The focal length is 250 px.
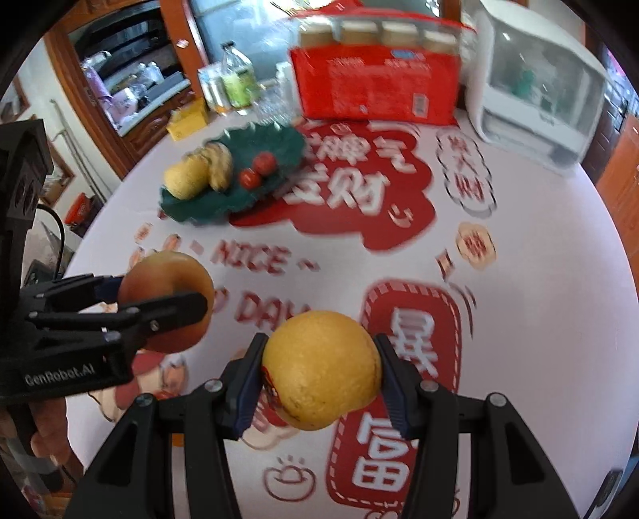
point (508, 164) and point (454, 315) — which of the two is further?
point (508, 164)

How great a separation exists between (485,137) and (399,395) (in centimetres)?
46.4

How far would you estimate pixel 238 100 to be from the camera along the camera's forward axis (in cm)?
44.7

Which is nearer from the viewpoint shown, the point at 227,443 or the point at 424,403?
the point at 424,403

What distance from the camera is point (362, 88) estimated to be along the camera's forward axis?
0.316 metres

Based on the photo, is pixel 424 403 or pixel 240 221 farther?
pixel 240 221

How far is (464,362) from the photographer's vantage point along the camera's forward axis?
0.581ft

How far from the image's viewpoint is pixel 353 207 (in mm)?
275

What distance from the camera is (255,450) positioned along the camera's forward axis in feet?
0.540

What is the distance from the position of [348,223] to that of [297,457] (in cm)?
23.7

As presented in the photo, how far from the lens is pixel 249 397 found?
81mm

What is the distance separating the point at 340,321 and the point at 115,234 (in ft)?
1.558

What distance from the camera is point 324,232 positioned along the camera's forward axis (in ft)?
0.863

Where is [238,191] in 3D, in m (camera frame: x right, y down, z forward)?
(-0.115, -0.117, 0.312)

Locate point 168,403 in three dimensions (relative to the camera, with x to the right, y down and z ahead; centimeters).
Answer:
(-5.6, 4.7, 6.8)

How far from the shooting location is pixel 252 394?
3.34 inches

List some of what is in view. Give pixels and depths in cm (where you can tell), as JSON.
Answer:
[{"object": "red pack", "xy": [376, 84], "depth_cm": 30.3}, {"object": "white appliance", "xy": [535, 104]}, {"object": "white tablecloth", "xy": [559, 280]}]

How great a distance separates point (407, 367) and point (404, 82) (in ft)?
1.369
